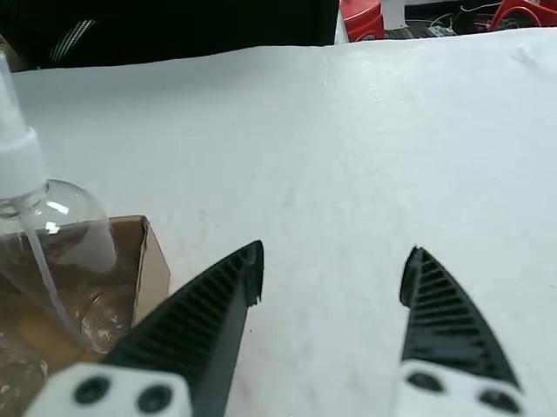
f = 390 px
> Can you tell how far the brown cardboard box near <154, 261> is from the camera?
7.9 in
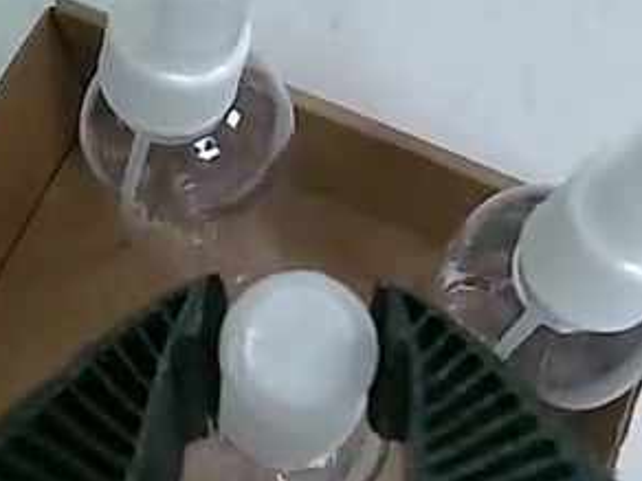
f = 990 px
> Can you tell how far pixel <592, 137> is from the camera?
11.0 in
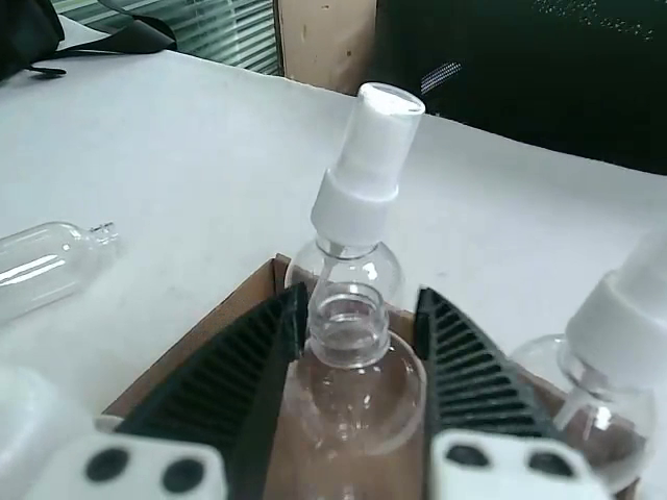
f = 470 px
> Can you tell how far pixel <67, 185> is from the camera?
14.2 in
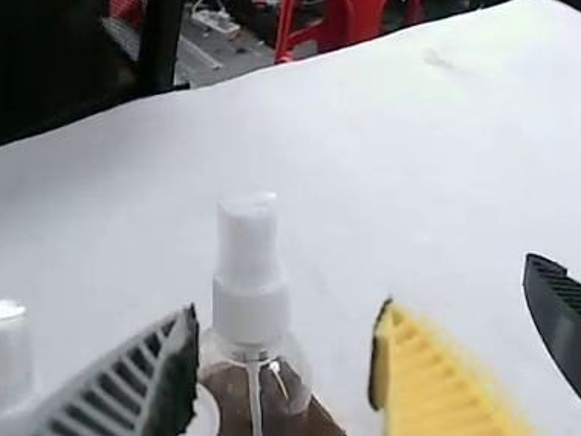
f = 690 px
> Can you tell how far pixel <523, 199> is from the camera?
17.3 in
